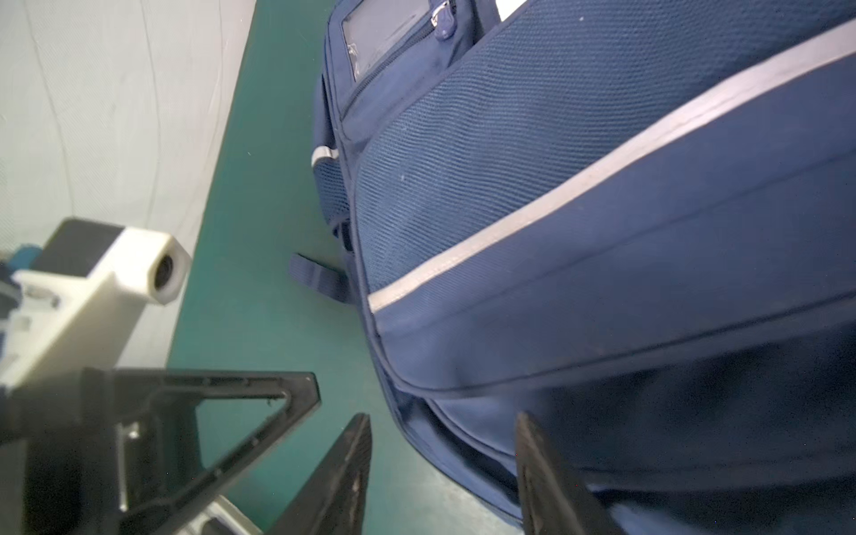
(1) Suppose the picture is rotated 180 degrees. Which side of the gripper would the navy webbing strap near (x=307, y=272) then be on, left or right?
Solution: right
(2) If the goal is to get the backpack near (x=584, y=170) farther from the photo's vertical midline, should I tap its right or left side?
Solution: left
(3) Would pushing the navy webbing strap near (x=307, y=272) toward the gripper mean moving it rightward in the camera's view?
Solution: yes
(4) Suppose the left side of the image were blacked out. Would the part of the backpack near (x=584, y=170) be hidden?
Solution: no
